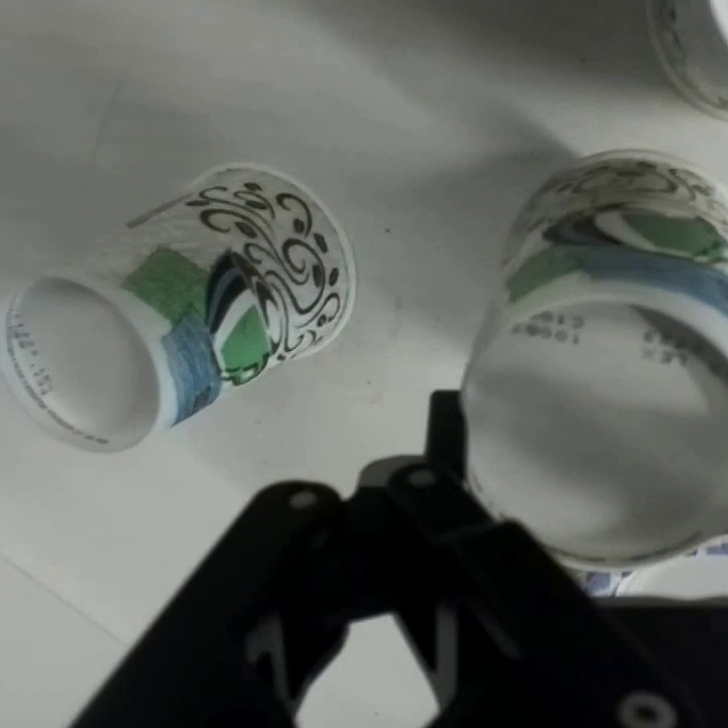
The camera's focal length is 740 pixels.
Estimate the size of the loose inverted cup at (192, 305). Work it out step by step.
True size ≈ 12.9 cm
Endpoints: (29, 409), (332, 218)
Apparent size = √((332 - 29)² + (409 - 218)²) = 358 px
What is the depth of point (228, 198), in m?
0.274
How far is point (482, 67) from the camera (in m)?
0.266
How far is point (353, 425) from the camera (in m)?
0.344
